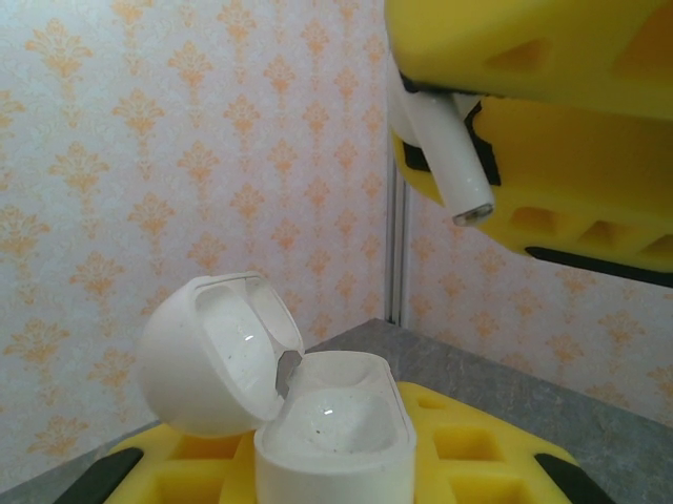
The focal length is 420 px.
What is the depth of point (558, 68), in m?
0.042
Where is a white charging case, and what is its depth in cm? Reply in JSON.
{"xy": [359, 446], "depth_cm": 5.9}
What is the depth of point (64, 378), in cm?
48.2
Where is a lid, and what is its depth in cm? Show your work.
Location: (237, 335)
Opposite edges: (212, 277), (229, 434)
Size in the image = √((229 − 212)² + (434 − 277)²) = 158 px
Real size ≈ 2.4 cm
Depth = focal length × real size / size in the image = 420 × 2.4 / 158 = 6.4 cm
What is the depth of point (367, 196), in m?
0.809
